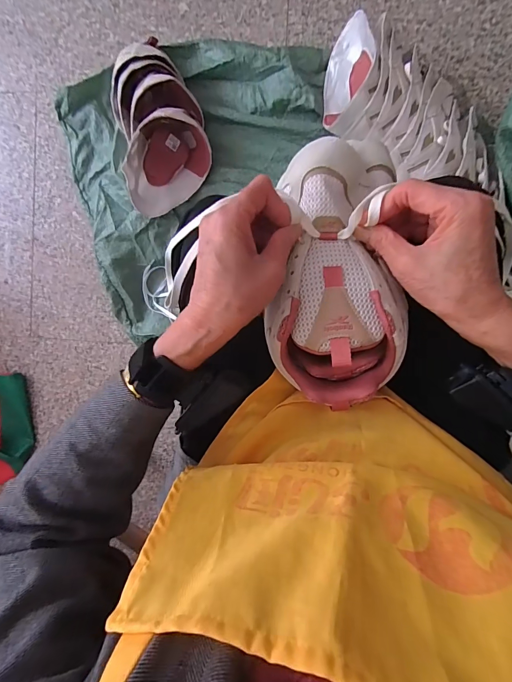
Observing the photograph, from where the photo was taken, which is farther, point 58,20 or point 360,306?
point 58,20

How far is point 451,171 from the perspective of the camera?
580 millimetres

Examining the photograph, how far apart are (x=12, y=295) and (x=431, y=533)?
0.952 meters

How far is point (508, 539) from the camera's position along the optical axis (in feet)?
0.681

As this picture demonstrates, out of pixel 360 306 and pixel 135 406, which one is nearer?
pixel 135 406

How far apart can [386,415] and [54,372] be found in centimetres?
79.4

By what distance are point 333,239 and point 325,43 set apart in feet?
2.167

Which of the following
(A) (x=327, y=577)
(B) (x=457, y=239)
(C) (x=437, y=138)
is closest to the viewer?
(A) (x=327, y=577)

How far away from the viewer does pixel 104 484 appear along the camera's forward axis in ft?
0.822

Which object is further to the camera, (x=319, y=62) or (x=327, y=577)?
(x=319, y=62)

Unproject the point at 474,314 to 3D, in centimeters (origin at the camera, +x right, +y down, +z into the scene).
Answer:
(16.0, -2.0, 24.6)

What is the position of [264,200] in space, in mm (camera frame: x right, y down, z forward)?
(6, -105, 251)

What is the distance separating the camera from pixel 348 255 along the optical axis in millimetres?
290

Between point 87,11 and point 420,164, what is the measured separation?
0.781 meters

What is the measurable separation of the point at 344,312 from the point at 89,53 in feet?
2.892

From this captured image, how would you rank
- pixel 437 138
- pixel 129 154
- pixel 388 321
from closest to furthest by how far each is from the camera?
pixel 388 321, pixel 437 138, pixel 129 154

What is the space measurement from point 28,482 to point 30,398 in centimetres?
72.9

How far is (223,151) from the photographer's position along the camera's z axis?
2.377 feet

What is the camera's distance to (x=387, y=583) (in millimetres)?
182

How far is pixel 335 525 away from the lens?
0.689 ft

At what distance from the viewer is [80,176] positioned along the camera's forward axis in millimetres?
766

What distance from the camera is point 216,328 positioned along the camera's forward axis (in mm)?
240

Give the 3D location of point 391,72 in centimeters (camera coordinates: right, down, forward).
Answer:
(22.7, -44.8, 56.2)
